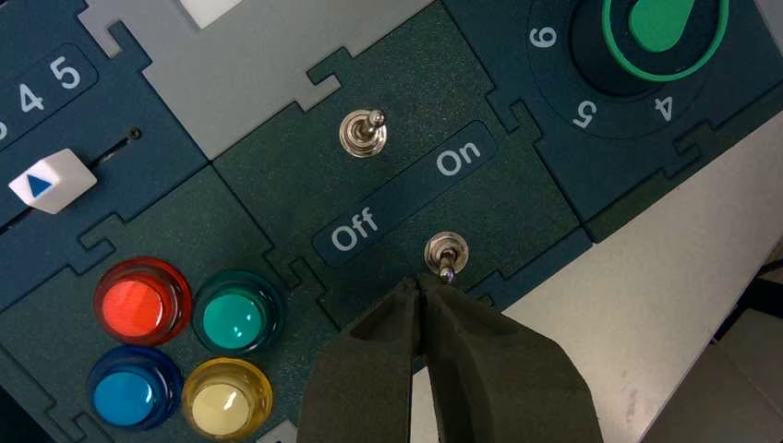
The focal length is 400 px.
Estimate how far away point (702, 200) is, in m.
0.249
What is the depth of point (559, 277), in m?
0.247
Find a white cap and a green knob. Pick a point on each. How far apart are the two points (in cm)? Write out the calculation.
White cap: at (50, 179), depth: about 12.2 cm
Green knob: at (660, 27), depth: about 12.6 cm
Offset across the image: about 19.8 cm
Depth offset = 12.6 - 12.2 = 0.4 cm
Straight-line distance = sqrt(offset across the image^2 + depth offset^2) = sqrt(19.8^2 + 0.4^2) = 19.8 cm
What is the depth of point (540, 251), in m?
0.155
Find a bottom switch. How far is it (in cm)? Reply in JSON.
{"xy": [445, 254], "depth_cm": 15.1}
